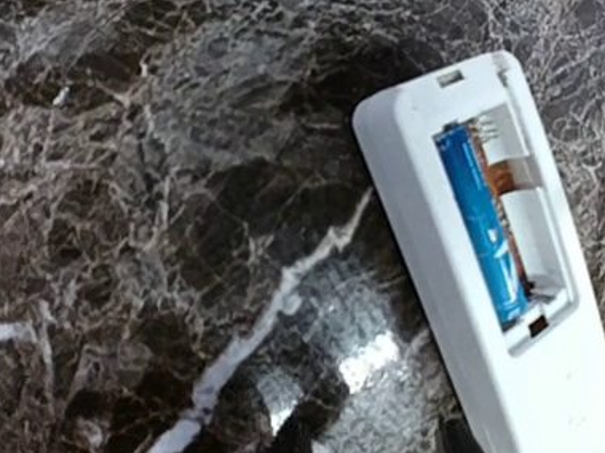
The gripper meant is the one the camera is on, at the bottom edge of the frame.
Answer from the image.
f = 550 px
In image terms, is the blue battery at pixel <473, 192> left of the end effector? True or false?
False
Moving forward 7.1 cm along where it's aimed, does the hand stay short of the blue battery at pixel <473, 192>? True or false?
False
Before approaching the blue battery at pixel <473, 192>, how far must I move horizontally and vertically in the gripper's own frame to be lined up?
Right: 2.0 cm, up: 3.6 cm
